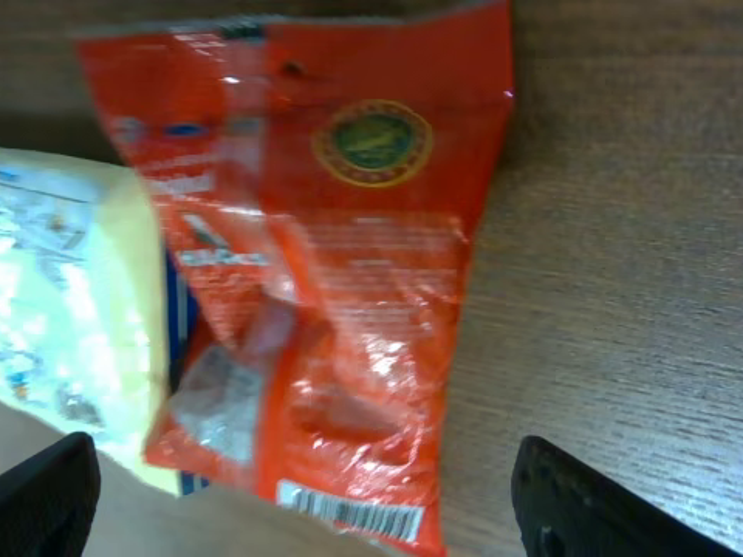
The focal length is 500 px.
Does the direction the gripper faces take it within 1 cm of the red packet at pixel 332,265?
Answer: No
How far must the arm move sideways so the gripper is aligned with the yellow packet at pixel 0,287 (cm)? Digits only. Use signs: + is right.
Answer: -12.1
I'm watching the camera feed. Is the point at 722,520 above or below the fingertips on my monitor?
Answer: Below
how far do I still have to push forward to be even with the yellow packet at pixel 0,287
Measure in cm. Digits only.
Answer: 10.6
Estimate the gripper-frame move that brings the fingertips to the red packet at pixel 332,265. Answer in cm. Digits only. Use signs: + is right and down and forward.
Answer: 0.7, -2.2, 4.3
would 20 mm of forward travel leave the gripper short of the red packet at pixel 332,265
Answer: Yes
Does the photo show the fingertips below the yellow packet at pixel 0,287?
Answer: Yes
